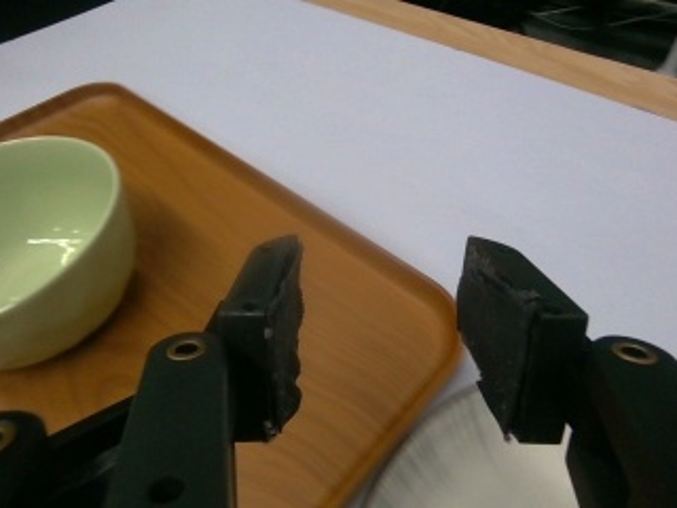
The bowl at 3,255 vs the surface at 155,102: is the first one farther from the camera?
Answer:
no
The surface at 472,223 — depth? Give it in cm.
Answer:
27.1 centimetres
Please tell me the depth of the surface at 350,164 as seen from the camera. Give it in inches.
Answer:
12.4 inches
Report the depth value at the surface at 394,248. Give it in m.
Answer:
0.262 metres
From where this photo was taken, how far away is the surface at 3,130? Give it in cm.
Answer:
35.9 centimetres
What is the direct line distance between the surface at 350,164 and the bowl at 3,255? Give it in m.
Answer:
0.218 metres
